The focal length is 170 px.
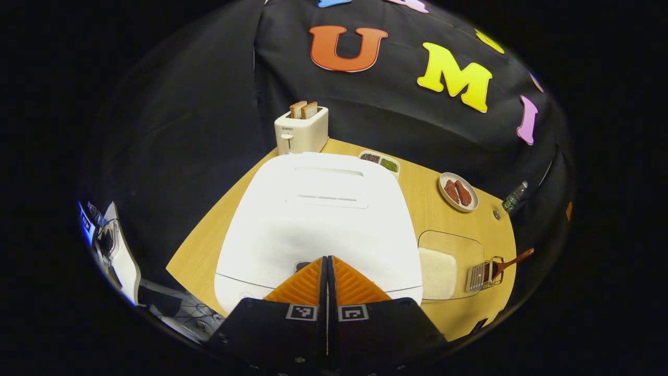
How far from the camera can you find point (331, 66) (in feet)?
1.55

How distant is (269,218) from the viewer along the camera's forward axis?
18.4cm

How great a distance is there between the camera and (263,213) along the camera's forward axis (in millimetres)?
187

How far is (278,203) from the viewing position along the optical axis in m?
0.20

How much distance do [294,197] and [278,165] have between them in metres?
0.07

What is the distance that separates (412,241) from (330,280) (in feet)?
0.37

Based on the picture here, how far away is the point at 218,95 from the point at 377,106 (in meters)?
0.64

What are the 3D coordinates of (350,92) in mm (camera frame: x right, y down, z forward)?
(68, -434, 544)

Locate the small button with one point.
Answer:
(301,266)

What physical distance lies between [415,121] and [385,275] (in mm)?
656

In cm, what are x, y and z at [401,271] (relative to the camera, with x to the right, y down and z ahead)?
(6.9, 9.3, 14.1)

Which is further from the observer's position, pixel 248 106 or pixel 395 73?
pixel 248 106

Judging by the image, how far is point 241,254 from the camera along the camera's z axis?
0.472ft

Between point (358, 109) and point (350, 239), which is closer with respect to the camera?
point (350, 239)

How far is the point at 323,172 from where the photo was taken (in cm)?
24.9

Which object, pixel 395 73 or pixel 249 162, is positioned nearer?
pixel 395 73

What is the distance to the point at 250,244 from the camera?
15.5 centimetres

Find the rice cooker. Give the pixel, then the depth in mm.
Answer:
(318, 219), 190 mm

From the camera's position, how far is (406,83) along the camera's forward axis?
461mm
